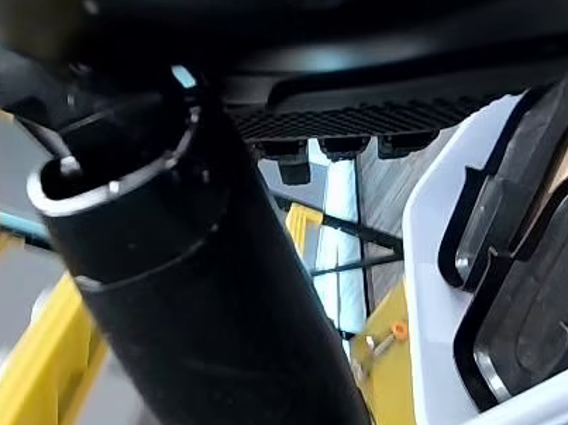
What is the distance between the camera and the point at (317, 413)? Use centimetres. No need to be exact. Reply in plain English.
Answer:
Depth: 7 cm.
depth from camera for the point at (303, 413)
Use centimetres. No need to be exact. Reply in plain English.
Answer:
That's 7 cm.
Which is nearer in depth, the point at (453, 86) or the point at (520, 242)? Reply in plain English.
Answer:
Looks like the point at (453, 86).
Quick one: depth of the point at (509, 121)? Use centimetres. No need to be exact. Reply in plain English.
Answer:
Maybe 51 cm.
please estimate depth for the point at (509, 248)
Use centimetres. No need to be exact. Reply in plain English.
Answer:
That's 50 cm.
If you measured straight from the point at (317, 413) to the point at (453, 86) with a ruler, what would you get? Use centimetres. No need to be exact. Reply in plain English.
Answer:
6 cm
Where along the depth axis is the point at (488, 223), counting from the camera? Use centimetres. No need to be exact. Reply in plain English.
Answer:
Approximately 51 cm.
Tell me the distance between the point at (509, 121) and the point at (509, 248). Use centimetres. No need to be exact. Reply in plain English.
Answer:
Roughly 15 cm.
